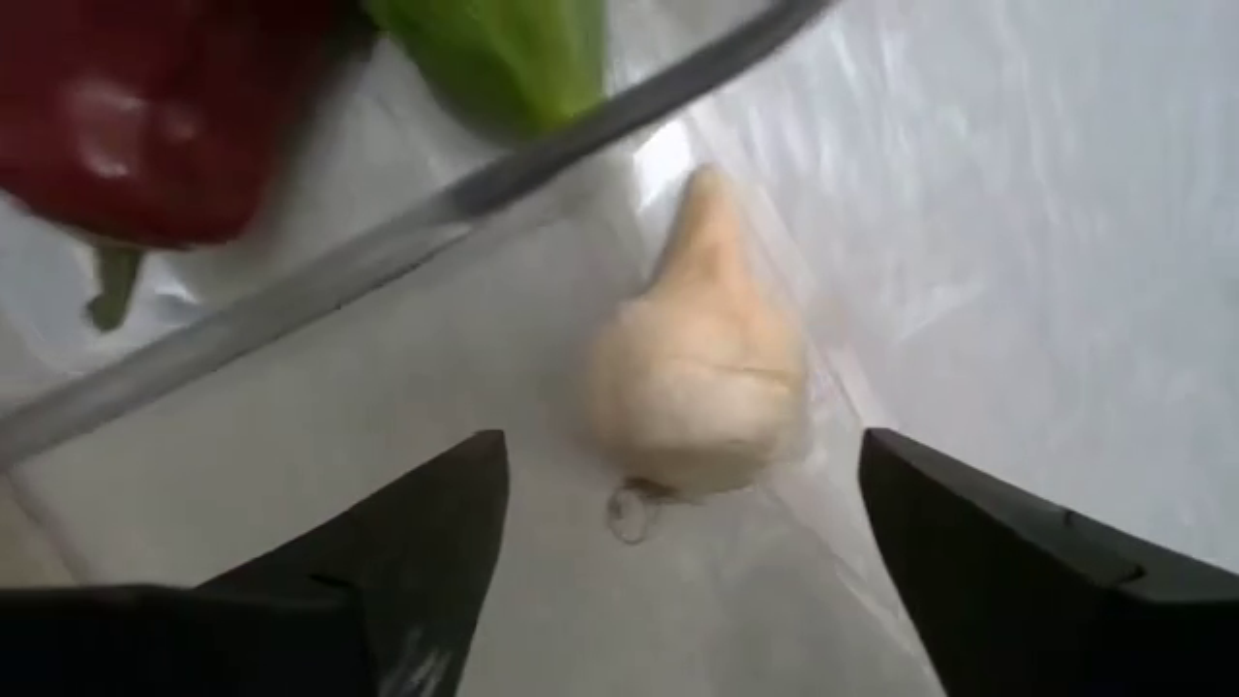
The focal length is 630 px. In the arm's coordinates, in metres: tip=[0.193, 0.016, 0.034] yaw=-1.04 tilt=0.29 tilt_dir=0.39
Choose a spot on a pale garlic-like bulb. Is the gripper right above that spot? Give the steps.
Pale garlic-like bulb: at (699, 368)
Spot straight below the gripper: (659, 416)
Offset right in the picture ≈ 0.008 m
Offset up in the picture ≈ 0.013 m
Picture right, in the arm's axes = (cos(yaw), sin(yaw)) = (cos(-1.04), sin(-1.04)) = (0.506, -0.862)
Picture up, in the arm's axes = (-sin(yaw), cos(yaw)) = (0.862, 0.506)
Move = offset right × picture right + offset up × picture up = 0.008 × (0.506, -0.862) + 0.013 × (0.862, 0.506) = (0.015, 0.000) m
Goal = tip + move = (0.193, 0.016) + (0.015, 0.000) = (0.208, 0.016) m
Length of the move = √(0.015² + 0.000²) = 0.015 m
Lined up (within 0.02 m)? 0.015 < 0.02, so yes
